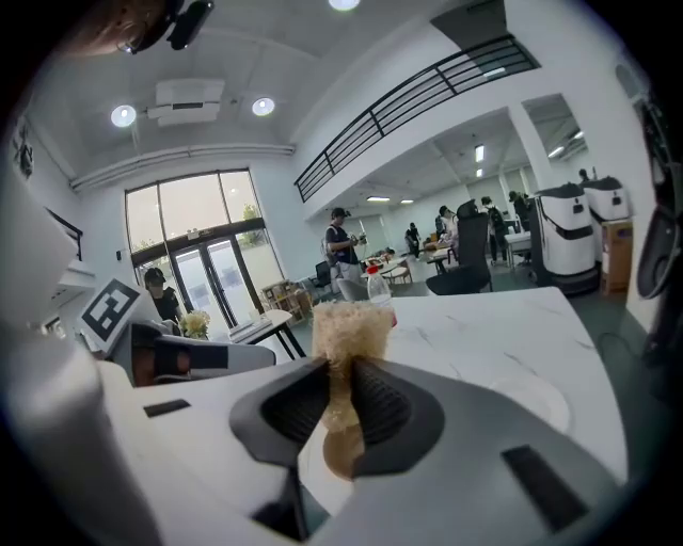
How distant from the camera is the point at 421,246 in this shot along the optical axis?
6315mm

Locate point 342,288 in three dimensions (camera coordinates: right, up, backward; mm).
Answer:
(-16, -125, -1618)

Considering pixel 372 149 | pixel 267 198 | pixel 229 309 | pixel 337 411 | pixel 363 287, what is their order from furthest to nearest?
pixel 267 198 > pixel 229 309 > pixel 372 149 > pixel 363 287 > pixel 337 411

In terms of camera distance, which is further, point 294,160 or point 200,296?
point 294,160

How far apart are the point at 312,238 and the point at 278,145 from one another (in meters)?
3.045

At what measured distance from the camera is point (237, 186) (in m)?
3.680

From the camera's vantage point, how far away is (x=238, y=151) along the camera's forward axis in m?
3.321

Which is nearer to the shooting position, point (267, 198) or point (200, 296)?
point (200, 296)

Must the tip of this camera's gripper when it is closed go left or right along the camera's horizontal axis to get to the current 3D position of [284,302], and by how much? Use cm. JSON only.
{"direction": "left", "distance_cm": 116.6}

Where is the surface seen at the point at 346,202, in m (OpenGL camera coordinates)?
(0.083, 2.319, -4.768)

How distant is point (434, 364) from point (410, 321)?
0.217m

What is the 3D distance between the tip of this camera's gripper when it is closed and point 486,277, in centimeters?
167.8

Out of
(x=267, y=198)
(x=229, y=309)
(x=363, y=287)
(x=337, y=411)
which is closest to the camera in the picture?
(x=337, y=411)

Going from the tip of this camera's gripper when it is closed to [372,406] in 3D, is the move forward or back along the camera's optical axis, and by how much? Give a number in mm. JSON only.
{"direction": "back", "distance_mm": 32}

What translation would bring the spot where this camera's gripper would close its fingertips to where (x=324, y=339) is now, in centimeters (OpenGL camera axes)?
(-0.5, 1.2, 0.6)

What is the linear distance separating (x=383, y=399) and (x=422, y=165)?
4.675m

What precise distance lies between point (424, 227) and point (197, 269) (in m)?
7.542

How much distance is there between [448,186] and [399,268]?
5.008 metres

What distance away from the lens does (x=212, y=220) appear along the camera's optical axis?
10.709 feet

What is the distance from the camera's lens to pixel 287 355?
2.037 m

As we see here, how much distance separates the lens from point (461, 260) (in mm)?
1475

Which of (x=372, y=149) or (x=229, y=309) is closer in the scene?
(x=372, y=149)

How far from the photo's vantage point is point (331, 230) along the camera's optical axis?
210.4cm

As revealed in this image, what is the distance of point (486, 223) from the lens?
1085mm

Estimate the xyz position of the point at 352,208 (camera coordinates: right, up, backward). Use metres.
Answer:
(0.332, 2.489, -5.644)

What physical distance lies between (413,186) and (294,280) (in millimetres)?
4844

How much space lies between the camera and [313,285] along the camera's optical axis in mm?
4214
